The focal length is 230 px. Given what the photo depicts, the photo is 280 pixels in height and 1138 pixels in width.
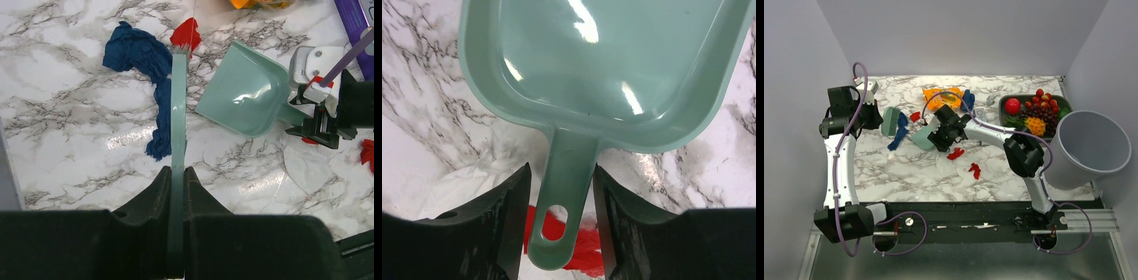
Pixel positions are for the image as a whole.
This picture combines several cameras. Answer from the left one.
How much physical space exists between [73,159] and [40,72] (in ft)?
0.50

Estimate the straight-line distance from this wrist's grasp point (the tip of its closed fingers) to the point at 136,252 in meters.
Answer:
0.10

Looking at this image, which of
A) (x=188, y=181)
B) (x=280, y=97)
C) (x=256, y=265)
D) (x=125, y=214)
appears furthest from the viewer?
(x=280, y=97)

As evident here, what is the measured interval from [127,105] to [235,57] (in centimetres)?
20.6

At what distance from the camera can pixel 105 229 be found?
0.110ft

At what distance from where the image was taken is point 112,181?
15.00 inches

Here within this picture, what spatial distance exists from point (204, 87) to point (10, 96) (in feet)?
1.04

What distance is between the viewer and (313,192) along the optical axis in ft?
1.36

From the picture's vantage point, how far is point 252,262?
3.0 cm

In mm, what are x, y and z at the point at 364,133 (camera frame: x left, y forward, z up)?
(-331, 427, 18)

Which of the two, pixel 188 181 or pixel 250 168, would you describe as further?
pixel 250 168

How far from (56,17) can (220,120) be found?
1.063 ft

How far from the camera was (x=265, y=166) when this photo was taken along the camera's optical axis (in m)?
0.41

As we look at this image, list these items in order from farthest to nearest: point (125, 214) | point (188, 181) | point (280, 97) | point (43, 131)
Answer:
point (280, 97)
point (43, 131)
point (188, 181)
point (125, 214)

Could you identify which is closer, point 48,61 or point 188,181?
point 188,181

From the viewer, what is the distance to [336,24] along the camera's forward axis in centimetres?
42.4

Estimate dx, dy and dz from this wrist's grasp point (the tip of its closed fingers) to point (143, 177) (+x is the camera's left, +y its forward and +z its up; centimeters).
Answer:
(7.0, 23.7, -4.0)

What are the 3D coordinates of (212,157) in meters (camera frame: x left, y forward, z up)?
(-0.040, 0.398, -0.026)

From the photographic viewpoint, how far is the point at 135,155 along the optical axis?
38.5 centimetres

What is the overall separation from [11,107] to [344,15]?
602 mm

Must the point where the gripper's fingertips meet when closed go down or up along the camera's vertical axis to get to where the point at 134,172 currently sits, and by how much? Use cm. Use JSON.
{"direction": "down", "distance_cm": 3.1}

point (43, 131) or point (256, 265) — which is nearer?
point (256, 265)

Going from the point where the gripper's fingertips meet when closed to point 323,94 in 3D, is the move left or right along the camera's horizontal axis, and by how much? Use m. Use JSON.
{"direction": "right", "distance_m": 0.129}

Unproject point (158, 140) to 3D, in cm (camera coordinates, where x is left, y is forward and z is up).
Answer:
(4.9, 37.3, 0.4)

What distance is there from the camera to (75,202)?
0.38 m

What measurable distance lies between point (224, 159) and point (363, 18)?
1.118ft

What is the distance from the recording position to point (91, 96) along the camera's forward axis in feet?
1.24
